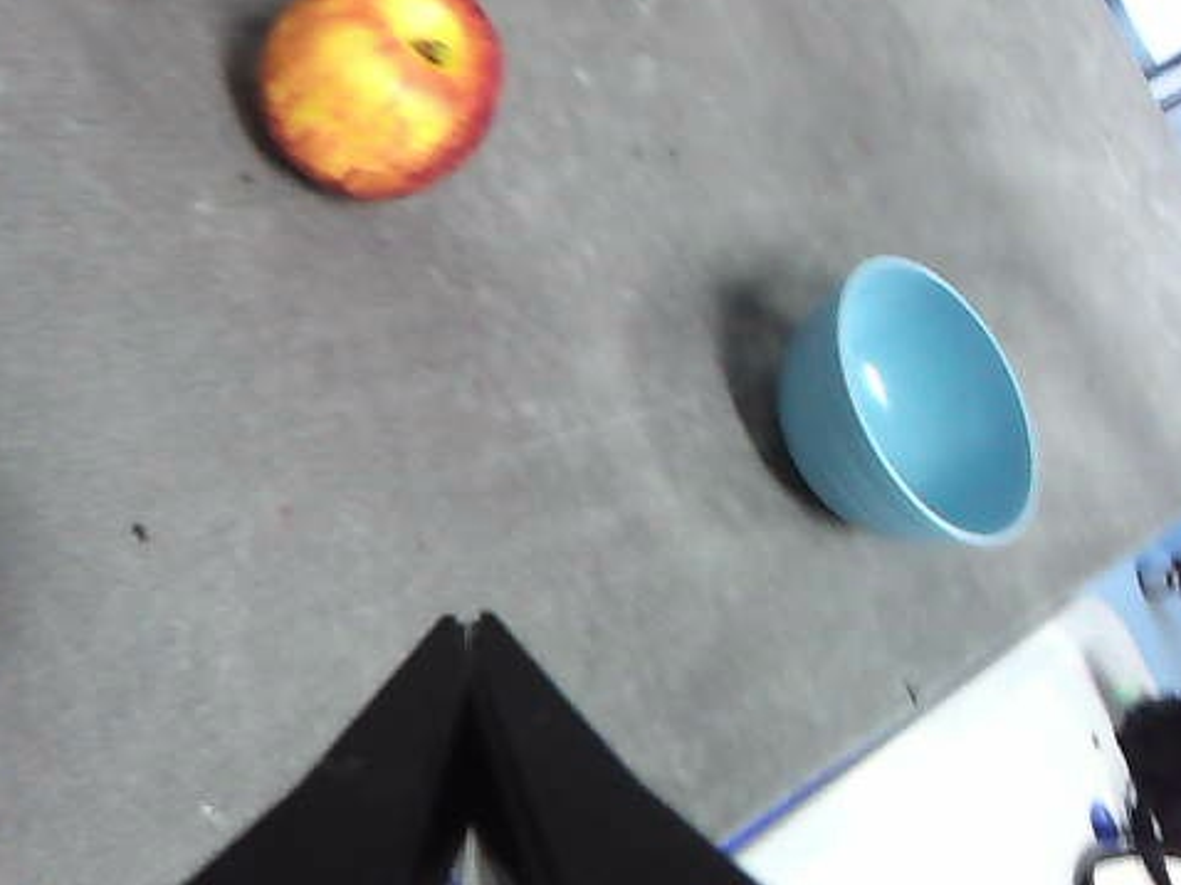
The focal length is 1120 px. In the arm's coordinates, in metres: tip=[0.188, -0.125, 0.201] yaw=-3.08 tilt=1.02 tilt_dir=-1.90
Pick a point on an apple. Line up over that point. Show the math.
Apple: pixel (384, 53)
Going straight down, the gripper lands at: (51, 869)
Error right in the image ≈ 0.035 m
Error up in the image ≈ 0.213 m
Image right, in the arm's axes = (cos(yaw), sin(yaw)) = (cos(-3.08), sin(-3.08)) = (-0.998, -0.062)
Image up, in the arm's axes = (-sin(yaw), cos(yaw)) = (0.062, -0.998)
Move = error right · image right + error up · image up = 0.035 · (-0.998, -0.062) + 0.213 · (0.062, -0.998) = (-0.022, -0.215) m
Target = tip + move = (0.188, -0.125) + (-0.022, -0.215) = (0.166, -0.340) m
Distance to move = √((-0.022)² + (-0.215)²) = 0.216 m
Lined up to begin with (within 0.02 m)? 0.216 ≥ 0.02, so no
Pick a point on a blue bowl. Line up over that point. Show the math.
Blue bowl: pixel (905, 416)
Going straight down, the gripper lands at: (51, 869)
Error right in the image ≈ 0.332 m
Error up in the image ≈ 0.209 m
Image right, in the arm's axes = (cos(yaw), sin(yaw)) = (cos(-3.08), sin(-3.08)) = (-0.998, -0.062)
Image up, in the arm's axes = (-sin(yaw), cos(yaw)) = (0.062, -0.998)
Move = error right · image right + error up · image up = 0.332 · (-0.998, -0.062) + 0.209 · (0.062, -0.998) = (-0.318, -0.229) m
Target = tip + move = (0.188, -0.125) + (-0.318, -0.229) = (-0.130, -0.354) m
Distance to move = √((-0.318)² + (-0.229)²) = 0.392 m
Lined up to begin with (within 0.02 m)? 0.392 ≥ 0.02, so no
